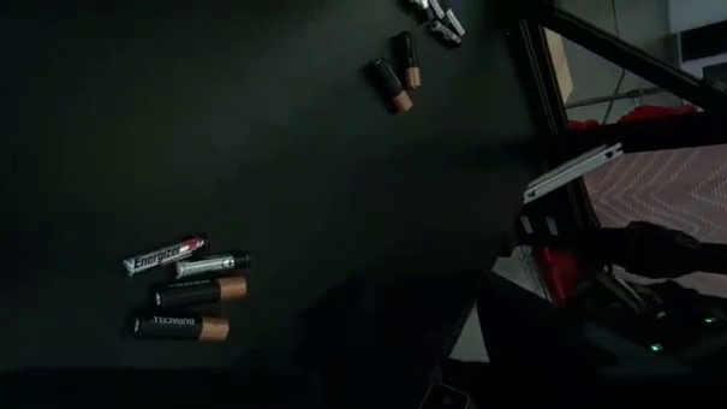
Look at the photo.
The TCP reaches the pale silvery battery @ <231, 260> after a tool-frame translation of 4 in left, 2 in down and 5 in forward.
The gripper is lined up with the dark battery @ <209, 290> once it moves 4 in left and 2 in down.
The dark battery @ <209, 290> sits 9 in from the camera.
